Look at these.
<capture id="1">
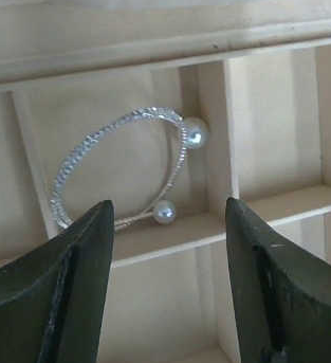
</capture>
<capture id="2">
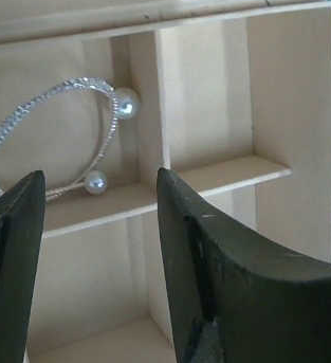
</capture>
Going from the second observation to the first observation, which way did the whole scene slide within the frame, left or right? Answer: right
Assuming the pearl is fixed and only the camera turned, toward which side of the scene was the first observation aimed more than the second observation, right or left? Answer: left
